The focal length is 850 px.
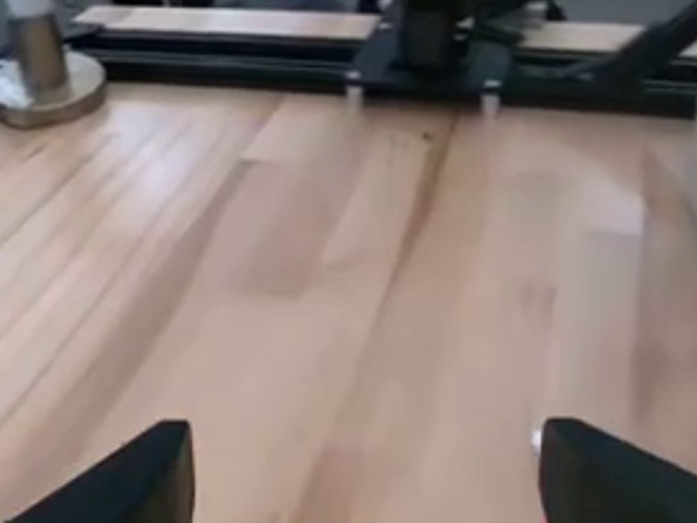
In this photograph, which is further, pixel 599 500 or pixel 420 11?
pixel 420 11

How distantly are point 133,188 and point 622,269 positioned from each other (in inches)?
12.98

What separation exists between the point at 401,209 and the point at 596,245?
0.407 ft

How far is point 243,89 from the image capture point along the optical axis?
0.725 metres

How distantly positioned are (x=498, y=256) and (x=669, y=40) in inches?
9.61

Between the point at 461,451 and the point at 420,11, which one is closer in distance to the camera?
the point at 461,451

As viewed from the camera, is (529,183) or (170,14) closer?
(529,183)

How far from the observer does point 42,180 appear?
60.9 centimetres

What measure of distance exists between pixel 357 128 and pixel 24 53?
0.277 m

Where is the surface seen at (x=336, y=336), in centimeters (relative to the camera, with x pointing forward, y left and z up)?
(45.5, 0.7, -4.1)

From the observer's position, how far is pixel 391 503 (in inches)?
14.27

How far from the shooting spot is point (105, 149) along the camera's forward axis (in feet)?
2.113

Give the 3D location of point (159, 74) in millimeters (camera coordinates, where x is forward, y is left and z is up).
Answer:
(743, 166, 164)

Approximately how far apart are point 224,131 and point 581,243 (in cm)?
29.0

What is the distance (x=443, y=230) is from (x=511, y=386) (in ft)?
0.468

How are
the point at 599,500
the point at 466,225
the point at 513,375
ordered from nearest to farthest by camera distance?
the point at 599,500 → the point at 513,375 → the point at 466,225

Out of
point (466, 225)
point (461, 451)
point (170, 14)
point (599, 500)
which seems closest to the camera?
point (599, 500)

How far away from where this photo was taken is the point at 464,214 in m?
0.553

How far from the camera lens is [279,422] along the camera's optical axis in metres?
0.404

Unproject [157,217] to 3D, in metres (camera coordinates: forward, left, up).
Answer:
(0.563, 0.129, 0.029)

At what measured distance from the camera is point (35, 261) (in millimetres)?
524

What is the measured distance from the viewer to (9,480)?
37.8cm

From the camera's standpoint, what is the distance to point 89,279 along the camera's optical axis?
0.506 meters
